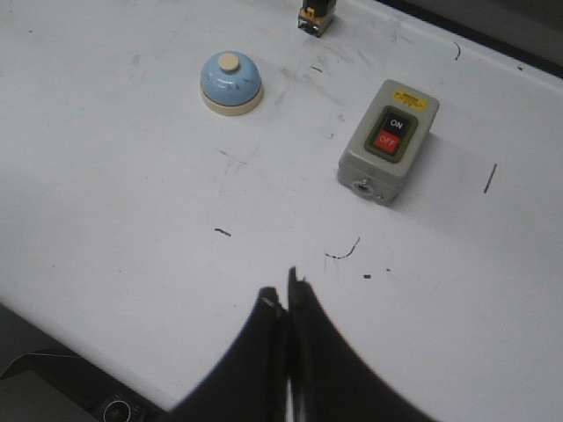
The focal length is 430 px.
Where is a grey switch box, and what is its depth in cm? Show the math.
Position in the image: (378, 157)
Opposite edges: (360, 195), (411, 88)
Span in pixels = sqrt((411 - 360)^2 + (195 - 88)^2) = 119 px
Actual span ≈ 10.8 cm
Depth = focal length * actual span / span in pixels = 430 * 10.8 / 119 = 39.0 cm
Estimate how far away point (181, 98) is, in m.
0.440
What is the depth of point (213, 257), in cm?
36.9
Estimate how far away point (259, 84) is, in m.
0.430
